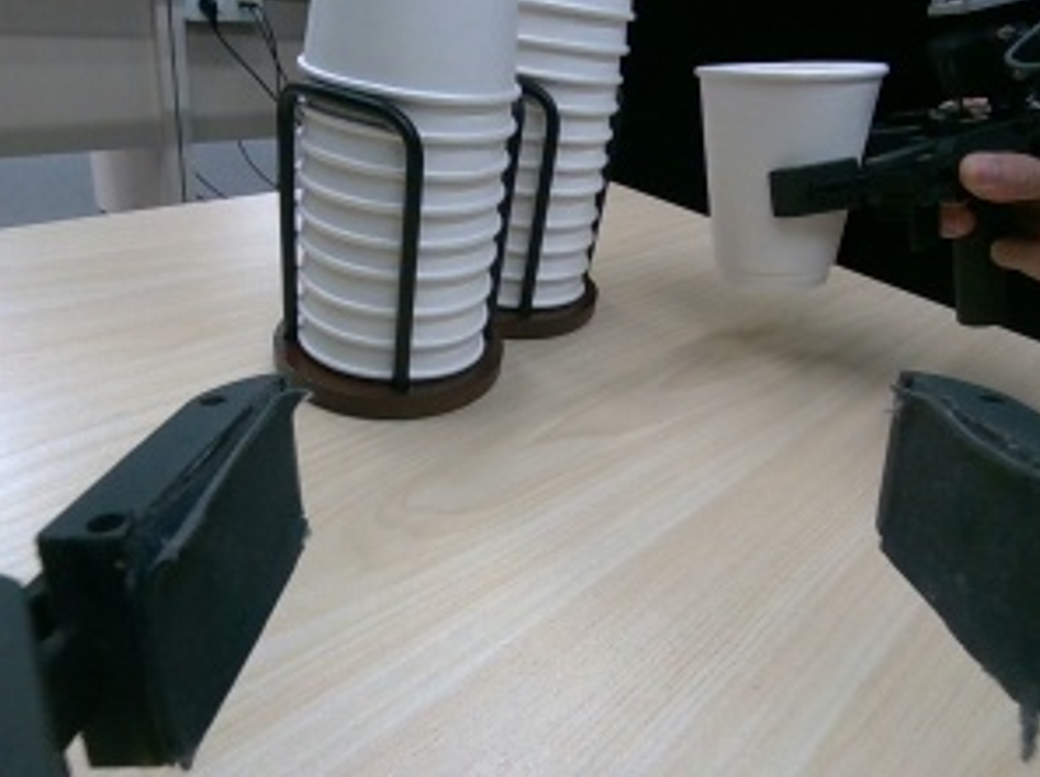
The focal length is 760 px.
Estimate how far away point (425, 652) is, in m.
0.21
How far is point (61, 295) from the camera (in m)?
0.36
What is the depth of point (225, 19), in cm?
134.6
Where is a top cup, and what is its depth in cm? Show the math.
Pixel: (411, 15)
Endpoints: (309, 19), (516, 19)
Size in the image = 516 - 309 = 207 px
Physical size ~ 7.1 cm
Depth = focal length * physical size / size in the image = 760 * 7.1 / 207 = 26.1 cm
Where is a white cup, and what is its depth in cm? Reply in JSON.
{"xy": [786, 110], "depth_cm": 34.5}
